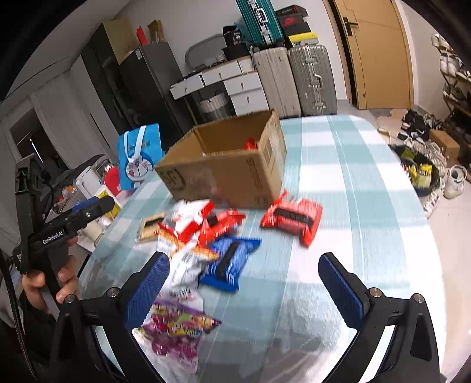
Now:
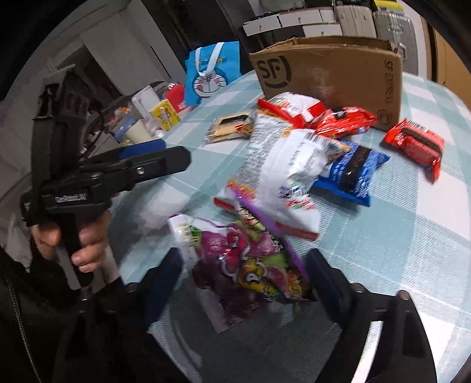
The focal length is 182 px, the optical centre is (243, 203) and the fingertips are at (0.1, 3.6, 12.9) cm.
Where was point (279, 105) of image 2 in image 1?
[174, 219]
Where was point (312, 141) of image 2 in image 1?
[185, 261]
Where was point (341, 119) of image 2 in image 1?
[215, 225]
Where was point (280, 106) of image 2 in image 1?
[175, 220]
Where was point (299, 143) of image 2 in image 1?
[177, 264]
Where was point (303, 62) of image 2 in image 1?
[190, 171]
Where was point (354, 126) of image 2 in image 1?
[227, 227]
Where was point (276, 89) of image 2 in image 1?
[178, 192]
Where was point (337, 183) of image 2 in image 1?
[215, 277]
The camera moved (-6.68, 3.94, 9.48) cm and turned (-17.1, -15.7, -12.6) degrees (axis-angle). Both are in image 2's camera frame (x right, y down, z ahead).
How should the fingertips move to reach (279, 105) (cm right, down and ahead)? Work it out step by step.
Same point in image 1: (174, 219)
Lens distortion: too large to triangulate
Depth by eye ≈ 18.5 cm
Right of the camera ≈ 4.1 cm
Down from the camera ≈ -11.3 cm
From the fingertips = (right, down, depth) - fingertips = (4.1, -11.3, 18.5) - (0.1, 3.6, 12.9) = (4.0, -14.9, 5.6) cm
Is that point where the fingertips would close? no
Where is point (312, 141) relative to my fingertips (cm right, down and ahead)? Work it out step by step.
Same point in image 1: (185, 261)
Lens distortion: too large to triangulate
Depth by eye ≈ 11.4 cm
Right of the camera ≈ 4.7 cm
Down from the camera ≈ -4.3 cm
From the fingertips = (right, down, depth) - fingertips = (4.7, -4.3, 11.4) - (0.1, 3.6, 12.9) = (4.6, -7.9, -1.5) cm
Is that point where the fingertips would close? no
